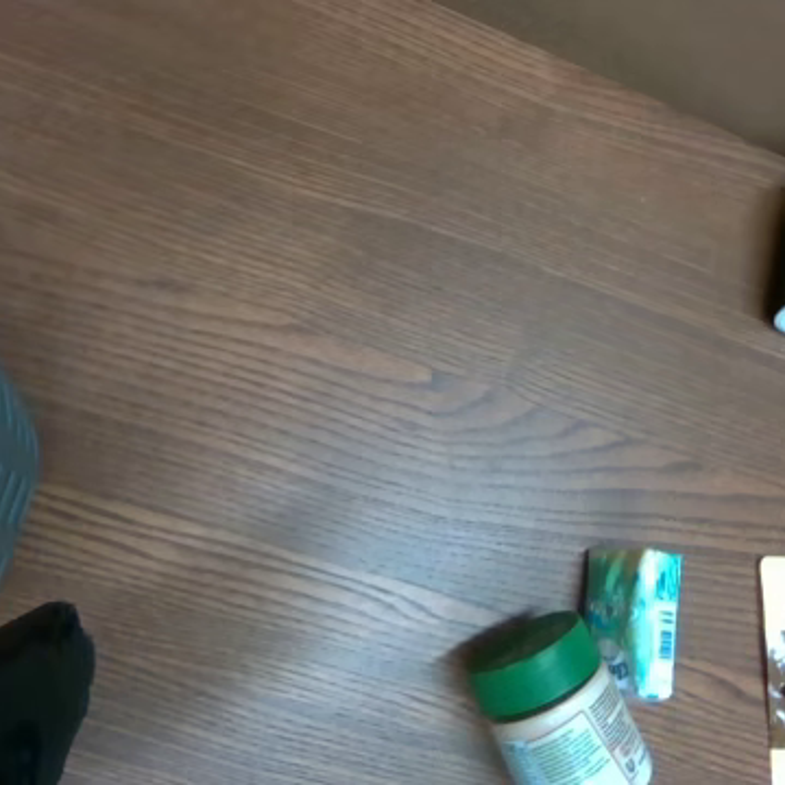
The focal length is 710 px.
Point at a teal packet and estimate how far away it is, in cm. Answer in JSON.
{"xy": [633, 574], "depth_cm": 37.8}
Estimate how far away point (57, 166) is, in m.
0.39
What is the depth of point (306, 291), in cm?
41.5
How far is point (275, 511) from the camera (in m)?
0.38
